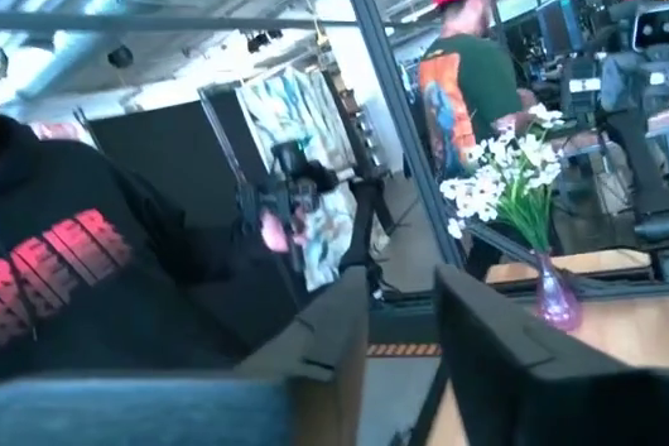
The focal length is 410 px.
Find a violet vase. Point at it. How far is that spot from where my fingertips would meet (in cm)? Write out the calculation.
Where the fingertips would meet: pixel (392, 284), depth ≈ 10.9 cm
Violet vase: pixel (558, 305), depth ≈ 69.2 cm
Forward = object depth - fingertip depth = 69.2 - 10.9 = 58.3 cm
Right of the fingertips ≈ 33.9 cm
Down from the fingertips ≈ 13.5 cm
Distance = √(forward² + right² + down²) = √(58.3² + 33.9² + 13.5²) = 68.8 cm
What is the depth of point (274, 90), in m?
3.138
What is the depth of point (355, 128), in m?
3.966
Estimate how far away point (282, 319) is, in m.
2.986
